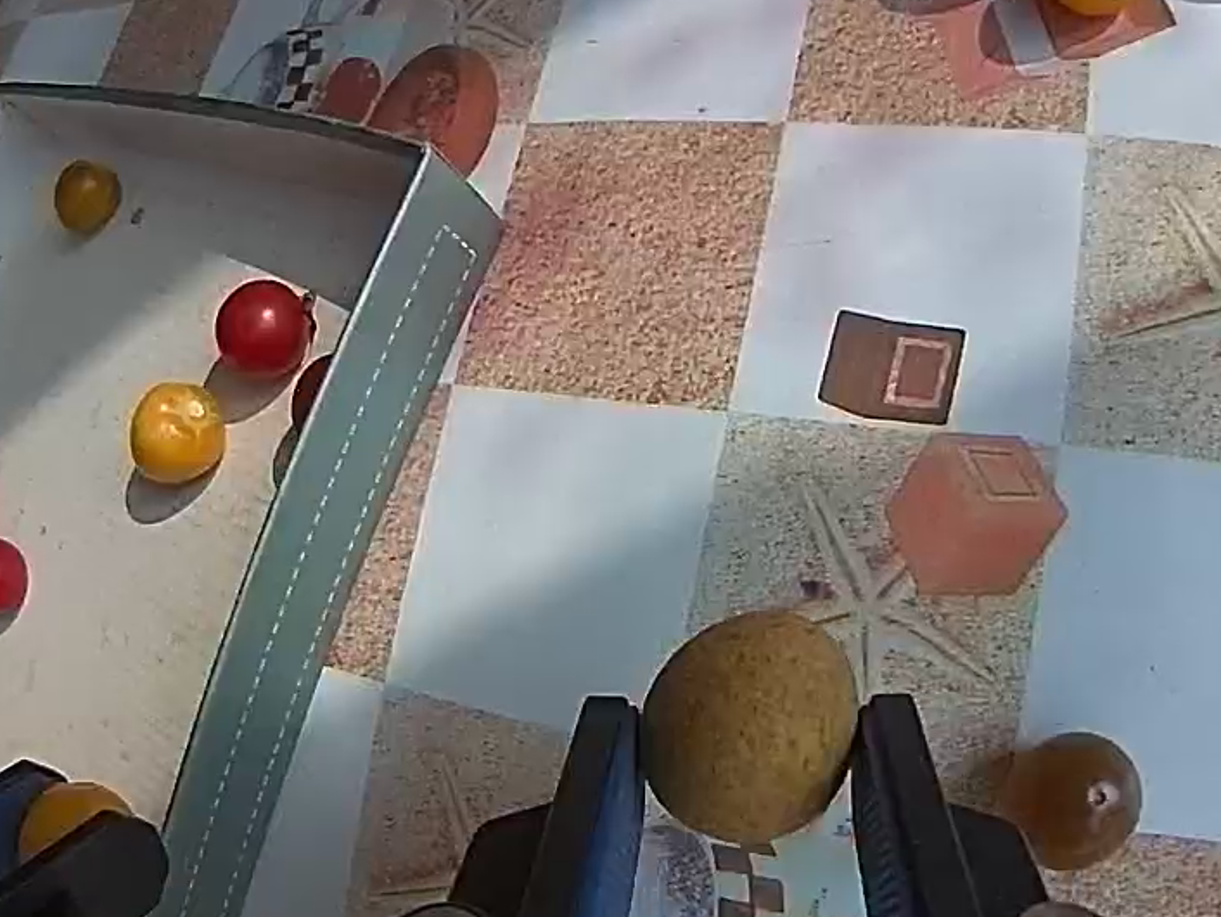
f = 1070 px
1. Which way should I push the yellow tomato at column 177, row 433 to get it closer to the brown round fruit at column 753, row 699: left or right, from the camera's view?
Right
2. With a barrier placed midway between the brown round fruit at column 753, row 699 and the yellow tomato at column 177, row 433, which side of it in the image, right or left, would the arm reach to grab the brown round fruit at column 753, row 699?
Right
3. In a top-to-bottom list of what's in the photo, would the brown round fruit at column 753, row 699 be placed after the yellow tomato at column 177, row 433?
Yes
